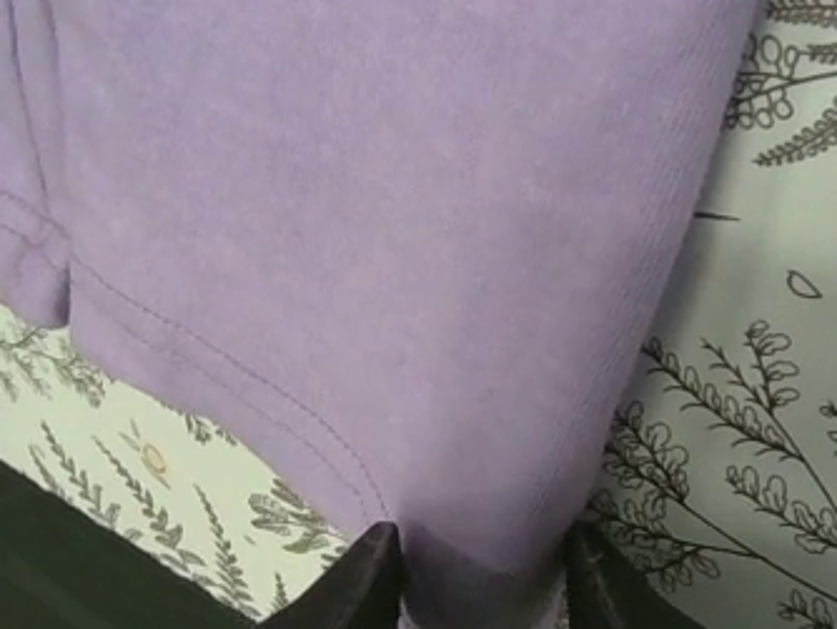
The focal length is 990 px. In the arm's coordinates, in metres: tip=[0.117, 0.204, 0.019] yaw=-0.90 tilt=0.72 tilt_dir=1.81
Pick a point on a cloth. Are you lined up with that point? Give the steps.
Cloth: pixel (309, 103)
Going straight down, the gripper lands at: (482, 543)
Offset right in the picture ≈ -0.033 m
Offset up in the picture ≈ 0.060 m
Picture right, in the arm's axes = (cos(yaw), sin(yaw)) = (cos(-0.90), sin(-0.90)) = (0.622, -0.783)
Picture up, in the arm's axes = (-sin(yaw), cos(yaw)) = (0.783, 0.622)
Move = offset right * picture right + offset up * picture up = -0.033 * (0.622, -0.783) + 0.060 * (0.783, 0.622) = (0.026, 0.063) m
Target = tip + move = (0.117, 0.204) + (0.026, 0.063) = (0.143, 0.267) m
Length of the move = sqrt(0.026^2 + 0.063^2) = 0.068 m
Lined up (within 0.02 m)? 0.068 >= 0.02, so no
